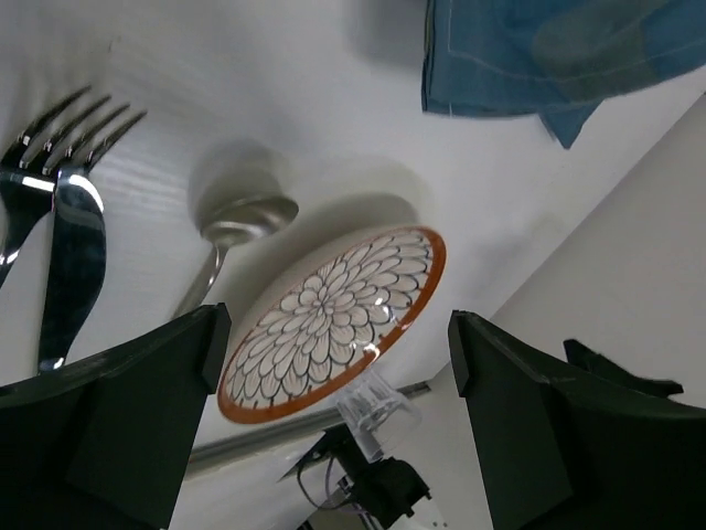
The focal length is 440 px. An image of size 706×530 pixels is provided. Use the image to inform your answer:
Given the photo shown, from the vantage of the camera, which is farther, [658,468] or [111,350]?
[111,350]

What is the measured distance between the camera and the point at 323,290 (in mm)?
329

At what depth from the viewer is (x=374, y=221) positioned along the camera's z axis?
0.319 metres

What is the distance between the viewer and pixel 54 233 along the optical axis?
0.170 m

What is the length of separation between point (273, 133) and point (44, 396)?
0.161 metres

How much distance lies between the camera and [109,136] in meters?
0.160

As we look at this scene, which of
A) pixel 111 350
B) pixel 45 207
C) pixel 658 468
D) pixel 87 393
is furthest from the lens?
pixel 45 207

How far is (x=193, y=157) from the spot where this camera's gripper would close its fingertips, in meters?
0.100

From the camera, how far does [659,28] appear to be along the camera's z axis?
341 mm

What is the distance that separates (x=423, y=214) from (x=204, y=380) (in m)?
0.260

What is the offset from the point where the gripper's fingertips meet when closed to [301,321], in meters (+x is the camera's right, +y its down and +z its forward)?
(-0.034, 0.025, 0.189)

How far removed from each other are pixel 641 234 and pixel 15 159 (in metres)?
0.878

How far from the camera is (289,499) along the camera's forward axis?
77.9 cm

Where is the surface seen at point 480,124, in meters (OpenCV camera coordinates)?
(0.093, -0.105, 0.314)

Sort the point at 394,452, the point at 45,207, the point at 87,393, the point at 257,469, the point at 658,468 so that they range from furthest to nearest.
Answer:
the point at 394,452, the point at 257,469, the point at 45,207, the point at 87,393, the point at 658,468

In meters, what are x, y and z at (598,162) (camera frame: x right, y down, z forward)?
(0.326, -0.141, 0.571)

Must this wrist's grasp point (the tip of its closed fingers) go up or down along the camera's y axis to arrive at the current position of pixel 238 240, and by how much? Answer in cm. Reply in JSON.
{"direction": "up", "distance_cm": 3.2}

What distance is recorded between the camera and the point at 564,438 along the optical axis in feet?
0.241

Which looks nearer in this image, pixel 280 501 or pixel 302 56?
pixel 302 56

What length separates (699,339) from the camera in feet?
2.312

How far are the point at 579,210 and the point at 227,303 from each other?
611 mm

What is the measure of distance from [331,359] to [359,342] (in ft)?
0.099

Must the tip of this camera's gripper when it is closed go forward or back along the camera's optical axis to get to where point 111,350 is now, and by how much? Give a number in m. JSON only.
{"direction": "back", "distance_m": 0.047}

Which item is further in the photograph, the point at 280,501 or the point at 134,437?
the point at 280,501

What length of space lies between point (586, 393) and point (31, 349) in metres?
0.234

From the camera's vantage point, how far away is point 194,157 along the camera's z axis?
0.189 m

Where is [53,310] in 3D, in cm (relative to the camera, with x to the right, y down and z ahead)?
(-13.7, 1.9, 19.6)
